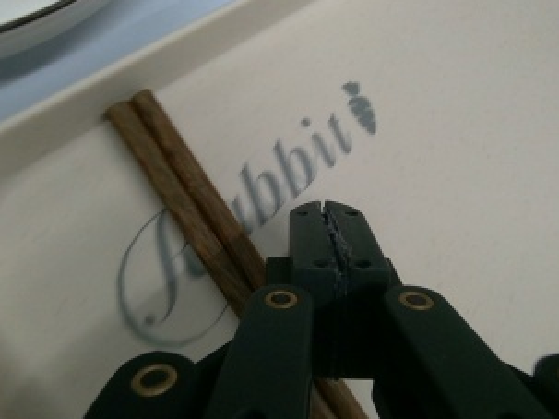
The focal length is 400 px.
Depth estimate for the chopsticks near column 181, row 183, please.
113 mm
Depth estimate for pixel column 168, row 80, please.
122 mm
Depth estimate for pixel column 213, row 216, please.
110 mm
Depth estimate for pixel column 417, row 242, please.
126 mm
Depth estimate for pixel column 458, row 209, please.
134 mm
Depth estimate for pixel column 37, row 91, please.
115 mm
